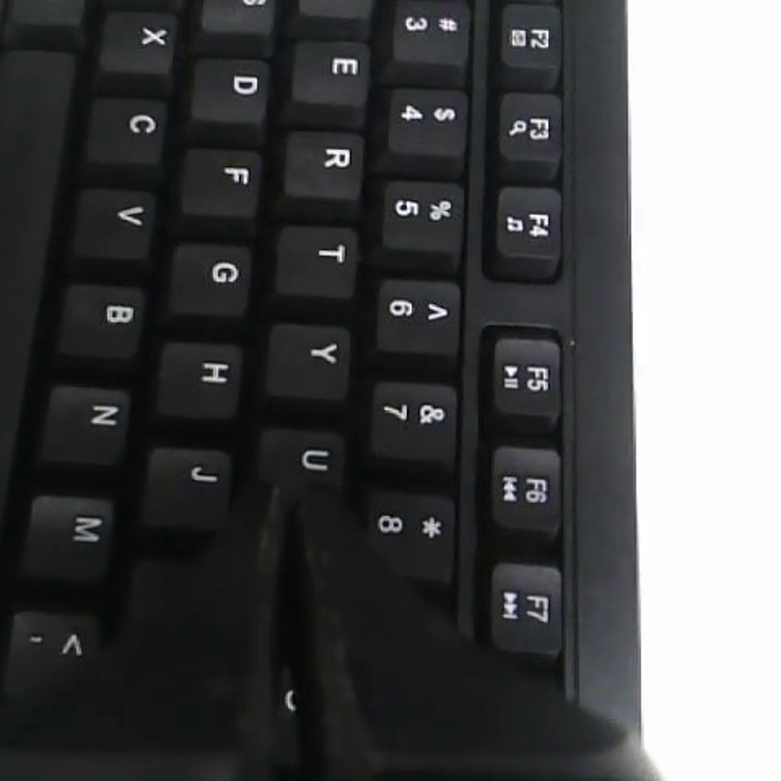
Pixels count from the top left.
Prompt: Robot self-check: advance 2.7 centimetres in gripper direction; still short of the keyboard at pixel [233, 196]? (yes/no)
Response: Yes

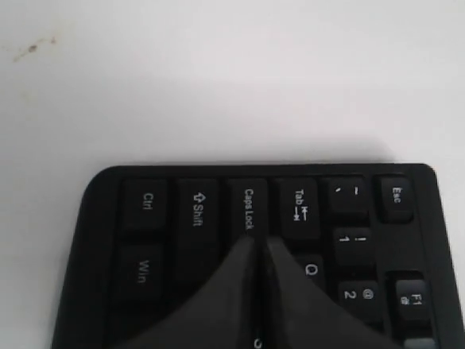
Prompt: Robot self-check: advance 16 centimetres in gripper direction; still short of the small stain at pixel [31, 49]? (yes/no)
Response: No

